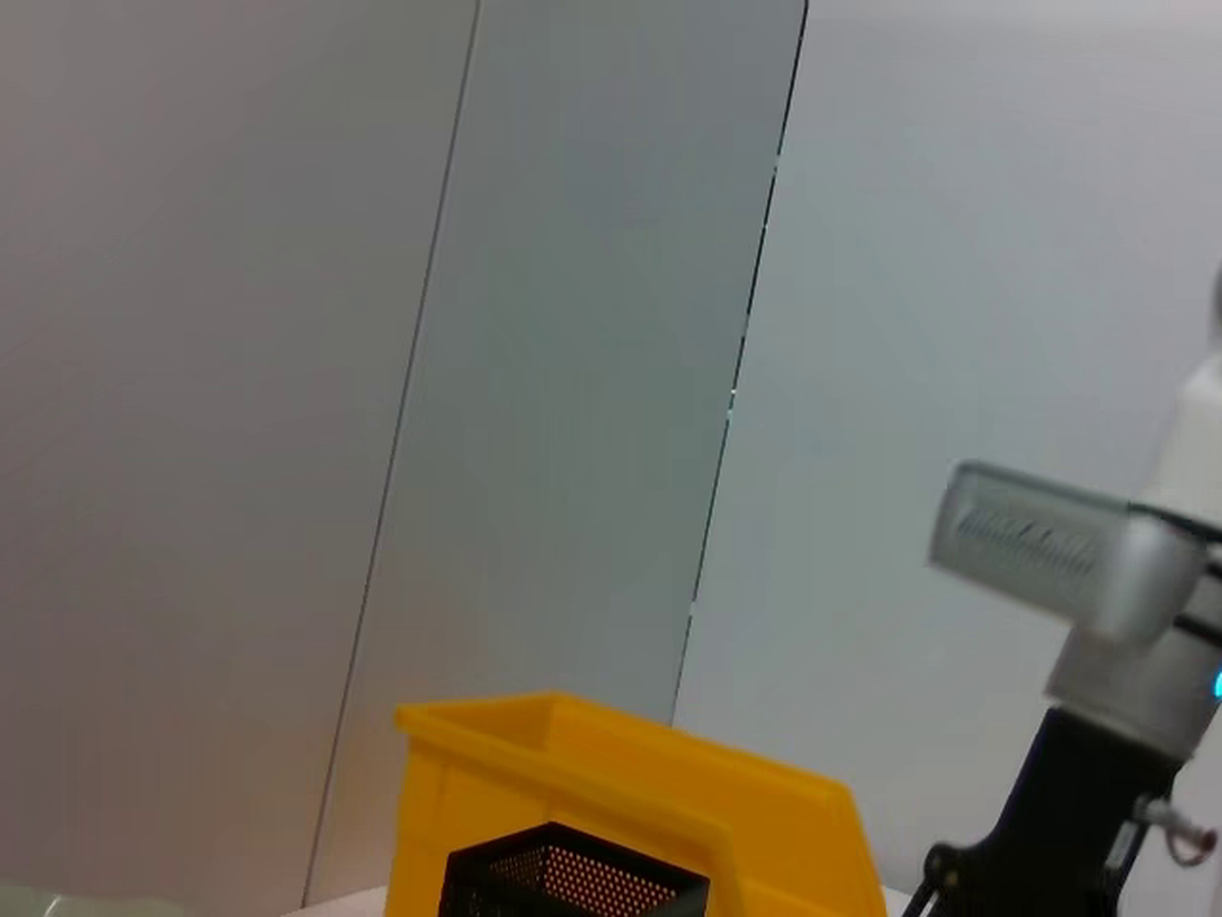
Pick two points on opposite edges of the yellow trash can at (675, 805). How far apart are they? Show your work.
Real span ≈ 22.0 cm
Edges: (400, 805), (852, 805)
Apparent span = 852 − 400 = 452 px
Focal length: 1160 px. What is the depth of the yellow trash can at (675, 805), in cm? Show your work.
Depth = focal length × real span / apparent span = 1160 × 22.0 / 452 = 56.5 cm
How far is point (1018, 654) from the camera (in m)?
0.846
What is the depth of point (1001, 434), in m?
0.865
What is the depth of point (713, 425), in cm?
93.4
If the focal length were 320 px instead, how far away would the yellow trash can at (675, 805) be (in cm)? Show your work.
Depth = focal length × real span / apparent span = 320 × 22.0 / 452 = 15.6 cm
